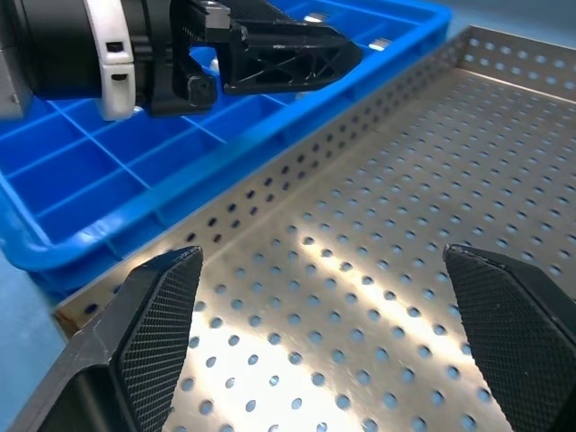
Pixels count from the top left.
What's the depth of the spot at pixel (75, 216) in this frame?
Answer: From the viewpoint of this photo, the spot at pixel (75, 216) is 8.5 in away.
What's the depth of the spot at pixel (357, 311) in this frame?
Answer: From the viewpoint of this photo, the spot at pixel (357, 311) is 8.1 in away.
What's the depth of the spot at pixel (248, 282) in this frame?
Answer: From the viewpoint of this photo, the spot at pixel (248, 282) is 8.6 in away.
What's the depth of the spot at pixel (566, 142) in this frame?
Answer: From the viewpoint of this photo, the spot at pixel (566, 142) is 11.8 in away.
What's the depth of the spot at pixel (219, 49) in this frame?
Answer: From the viewpoint of this photo, the spot at pixel (219, 49) is 6.0 in away.
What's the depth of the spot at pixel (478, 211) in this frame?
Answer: From the viewpoint of this photo, the spot at pixel (478, 211) is 10.0 in away.
